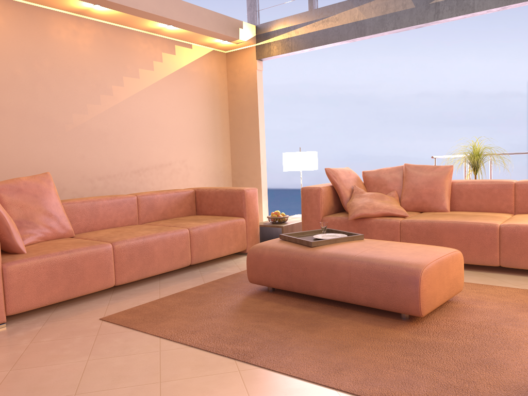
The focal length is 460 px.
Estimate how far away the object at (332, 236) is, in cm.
323.1
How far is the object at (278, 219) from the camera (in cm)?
485.4
